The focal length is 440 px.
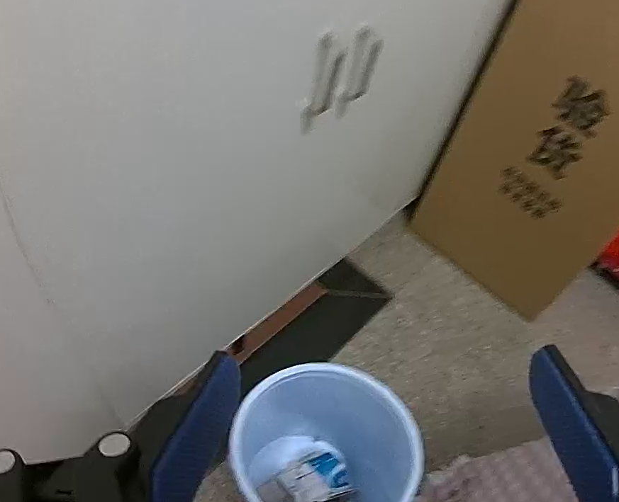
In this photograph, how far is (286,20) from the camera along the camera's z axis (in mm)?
358

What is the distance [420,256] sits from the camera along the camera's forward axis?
1117 millimetres

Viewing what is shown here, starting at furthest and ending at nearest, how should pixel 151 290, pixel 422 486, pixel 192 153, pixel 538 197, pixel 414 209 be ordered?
1. pixel 414 209
2. pixel 538 197
3. pixel 422 486
4. pixel 151 290
5. pixel 192 153

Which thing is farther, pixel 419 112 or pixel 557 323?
pixel 557 323

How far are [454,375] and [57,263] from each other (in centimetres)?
82.6

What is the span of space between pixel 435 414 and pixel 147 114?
78.3 centimetres

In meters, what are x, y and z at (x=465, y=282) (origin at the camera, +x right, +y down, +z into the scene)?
(0.405, 0.085, 1.088)

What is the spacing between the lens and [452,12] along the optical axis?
57.4 centimetres

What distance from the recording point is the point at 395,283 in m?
1.045

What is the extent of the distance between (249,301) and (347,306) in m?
0.312

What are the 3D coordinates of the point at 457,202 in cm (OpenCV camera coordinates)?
(36.0, -12.0, 101.9)

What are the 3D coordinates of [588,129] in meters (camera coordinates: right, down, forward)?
(0.544, -0.244, 0.712)

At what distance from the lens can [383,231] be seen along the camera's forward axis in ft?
3.777

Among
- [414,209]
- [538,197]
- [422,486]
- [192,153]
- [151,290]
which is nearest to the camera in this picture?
[192,153]

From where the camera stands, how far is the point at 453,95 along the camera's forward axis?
2.706 ft

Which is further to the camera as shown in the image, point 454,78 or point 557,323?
point 557,323

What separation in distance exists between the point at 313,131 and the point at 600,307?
110.9 centimetres

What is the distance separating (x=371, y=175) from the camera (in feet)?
2.568

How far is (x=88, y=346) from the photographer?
439mm

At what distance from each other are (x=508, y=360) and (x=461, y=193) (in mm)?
423

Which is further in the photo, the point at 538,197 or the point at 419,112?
the point at 538,197

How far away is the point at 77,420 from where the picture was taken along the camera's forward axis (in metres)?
0.502

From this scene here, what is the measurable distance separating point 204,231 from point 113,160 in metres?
0.183
